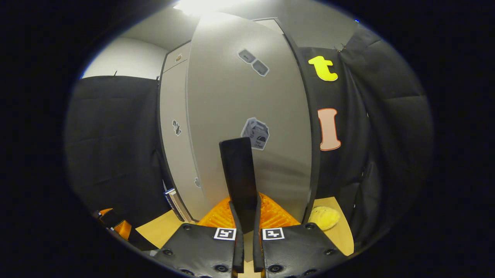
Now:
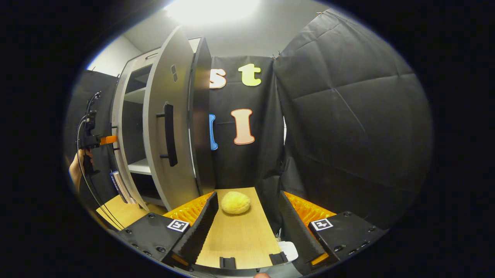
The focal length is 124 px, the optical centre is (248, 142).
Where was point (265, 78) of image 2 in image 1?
[340, 73]
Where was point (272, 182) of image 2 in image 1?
[351, 190]
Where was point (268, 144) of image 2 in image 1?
[353, 149]
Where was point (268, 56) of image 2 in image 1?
[331, 48]
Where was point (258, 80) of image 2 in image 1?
[334, 75]
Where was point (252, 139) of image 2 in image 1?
[338, 144]
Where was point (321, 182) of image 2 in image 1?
[400, 192]
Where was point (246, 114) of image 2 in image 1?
[331, 114]
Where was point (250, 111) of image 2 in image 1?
[334, 111]
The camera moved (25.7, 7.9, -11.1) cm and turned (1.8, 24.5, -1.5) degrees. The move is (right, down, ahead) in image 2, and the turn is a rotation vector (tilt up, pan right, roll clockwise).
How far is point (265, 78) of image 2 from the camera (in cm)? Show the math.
Match in image 1: (340, 73)
Lens distortion: too large to triangulate
Estimated depth ≈ 101.3 cm
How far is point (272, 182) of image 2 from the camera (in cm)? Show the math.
Match in image 1: (351, 190)
Lens distortion: too large to triangulate
Estimated depth ≈ 105.2 cm
